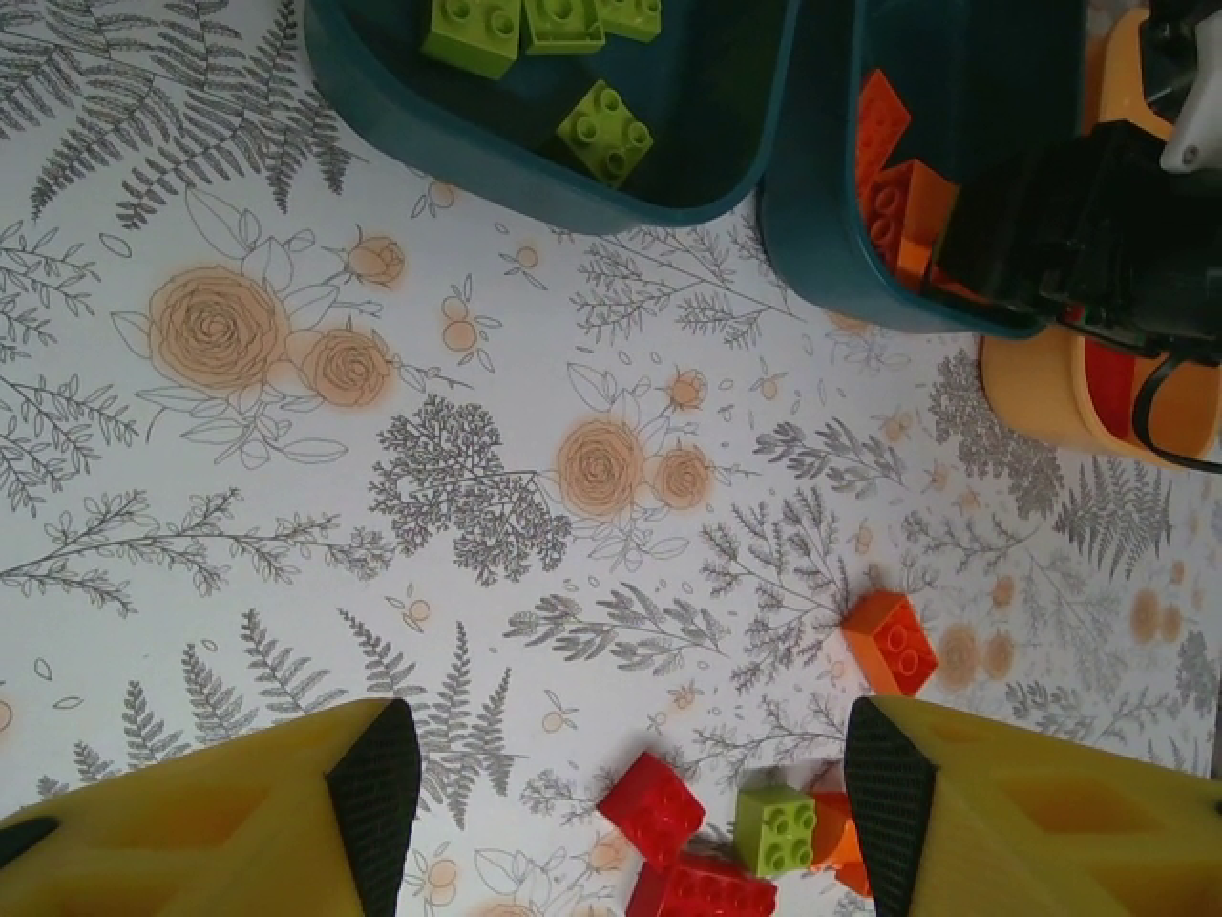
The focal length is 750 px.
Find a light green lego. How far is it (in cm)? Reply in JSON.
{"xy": [774, 816], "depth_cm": 33.0}
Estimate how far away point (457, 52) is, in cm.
26.0
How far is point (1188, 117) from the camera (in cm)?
25.1
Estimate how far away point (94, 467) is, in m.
0.221
